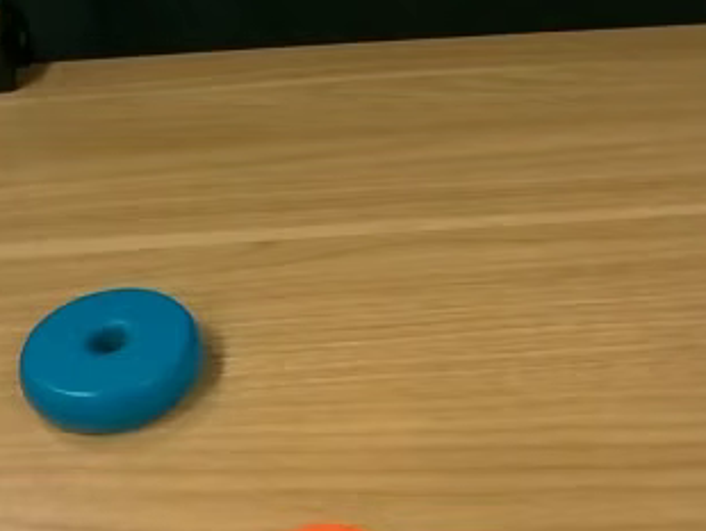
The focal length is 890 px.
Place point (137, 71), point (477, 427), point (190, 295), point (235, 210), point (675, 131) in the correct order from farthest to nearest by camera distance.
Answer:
1. point (137, 71)
2. point (675, 131)
3. point (235, 210)
4. point (190, 295)
5. point (477, 427)

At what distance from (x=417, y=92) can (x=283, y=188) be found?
13.1cm

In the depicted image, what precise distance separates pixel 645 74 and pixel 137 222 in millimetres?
320

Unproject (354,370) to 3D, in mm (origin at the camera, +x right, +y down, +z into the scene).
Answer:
(0, 40, 338)

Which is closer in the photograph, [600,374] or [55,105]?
[600,374]

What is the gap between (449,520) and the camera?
27.8cm

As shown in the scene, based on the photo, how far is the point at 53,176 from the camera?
475mm

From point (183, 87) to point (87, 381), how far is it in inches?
11.52

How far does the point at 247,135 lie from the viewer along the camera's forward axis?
1.654 ft

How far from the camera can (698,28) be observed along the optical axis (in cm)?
60.0

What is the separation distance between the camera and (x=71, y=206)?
0.448 meters

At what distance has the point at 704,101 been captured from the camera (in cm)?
51.1

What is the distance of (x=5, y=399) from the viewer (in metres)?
0.334

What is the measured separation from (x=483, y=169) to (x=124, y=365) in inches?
8.78

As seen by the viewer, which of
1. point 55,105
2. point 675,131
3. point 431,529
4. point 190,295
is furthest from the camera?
point 55,105

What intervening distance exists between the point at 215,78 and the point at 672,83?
0.282 m

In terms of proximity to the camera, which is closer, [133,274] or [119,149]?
[133,274]

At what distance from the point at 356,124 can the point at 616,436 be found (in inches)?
10.35

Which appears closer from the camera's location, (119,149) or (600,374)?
(600,374)

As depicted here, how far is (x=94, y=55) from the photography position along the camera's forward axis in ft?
2.401

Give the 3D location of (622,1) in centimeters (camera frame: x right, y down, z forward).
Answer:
(20.7, -20.3, 68.5)

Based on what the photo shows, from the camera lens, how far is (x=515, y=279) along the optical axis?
0.380 metres

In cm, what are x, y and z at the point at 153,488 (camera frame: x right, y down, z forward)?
(-6.7, 7.5, 29.5)
